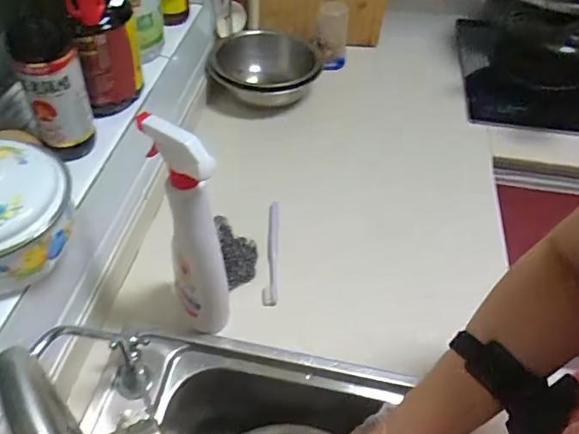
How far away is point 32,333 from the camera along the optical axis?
0.606 meters

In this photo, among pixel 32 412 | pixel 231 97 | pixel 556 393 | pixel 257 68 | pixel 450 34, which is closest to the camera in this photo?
pixel 32 412

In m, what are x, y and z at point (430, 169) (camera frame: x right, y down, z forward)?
(0.311, -0.107, 1.115)

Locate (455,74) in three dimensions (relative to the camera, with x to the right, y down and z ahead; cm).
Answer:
(40.2, -34.8, 122.7)

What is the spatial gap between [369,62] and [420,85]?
0.137 metres

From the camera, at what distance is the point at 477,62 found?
1.260 meters

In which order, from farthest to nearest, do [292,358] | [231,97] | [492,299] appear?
[231,97], [292,358], [492,299]

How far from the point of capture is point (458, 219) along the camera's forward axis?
1.091 meters

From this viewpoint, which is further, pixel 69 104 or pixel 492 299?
pixel 69 104

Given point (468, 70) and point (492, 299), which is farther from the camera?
point (468, 70)

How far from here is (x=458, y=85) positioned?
1.204m

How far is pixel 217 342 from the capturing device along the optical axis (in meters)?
0.625

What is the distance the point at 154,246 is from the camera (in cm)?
76.4

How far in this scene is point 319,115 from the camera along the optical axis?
1118mm

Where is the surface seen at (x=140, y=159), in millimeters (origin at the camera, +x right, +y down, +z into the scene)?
(-214, -82, 683)

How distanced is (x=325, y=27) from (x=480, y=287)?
0.635 metres

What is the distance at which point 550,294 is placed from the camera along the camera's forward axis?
0.458 metres

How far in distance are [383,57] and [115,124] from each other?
0.764m

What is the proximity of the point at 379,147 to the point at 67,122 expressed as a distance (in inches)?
32.57

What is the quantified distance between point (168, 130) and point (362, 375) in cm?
38.0

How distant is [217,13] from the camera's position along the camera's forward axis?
1008 millimetres

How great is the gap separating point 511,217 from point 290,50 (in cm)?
56.9

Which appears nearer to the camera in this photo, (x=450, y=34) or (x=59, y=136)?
(x=59, y=136)
